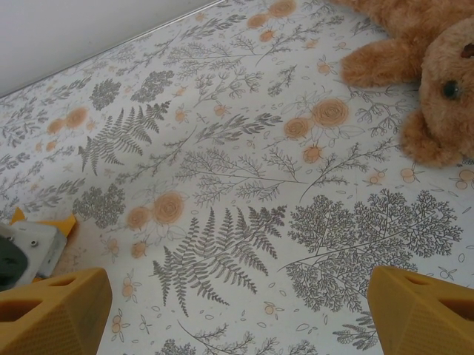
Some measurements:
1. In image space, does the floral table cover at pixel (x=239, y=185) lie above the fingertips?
Yes.
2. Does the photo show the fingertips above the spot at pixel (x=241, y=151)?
No.
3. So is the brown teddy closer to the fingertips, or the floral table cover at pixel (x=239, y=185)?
The floral table cover.
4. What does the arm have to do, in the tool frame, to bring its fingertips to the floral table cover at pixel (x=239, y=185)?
Right 0.1 cm, down 8.1 cm, forward 22.0 cm.
